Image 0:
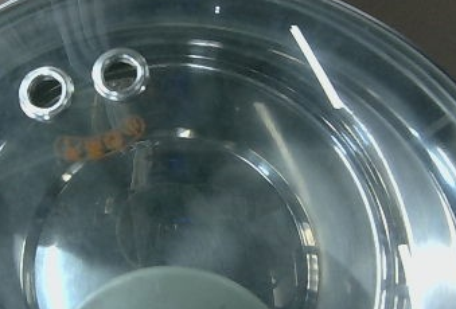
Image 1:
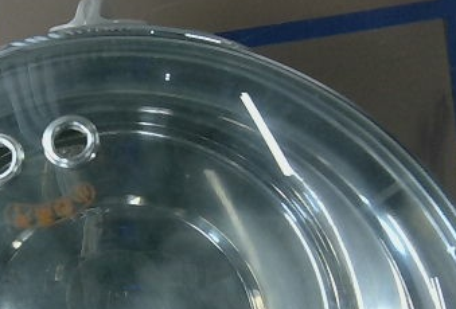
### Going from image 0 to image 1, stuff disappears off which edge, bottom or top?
bottom

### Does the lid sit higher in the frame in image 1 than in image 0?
no

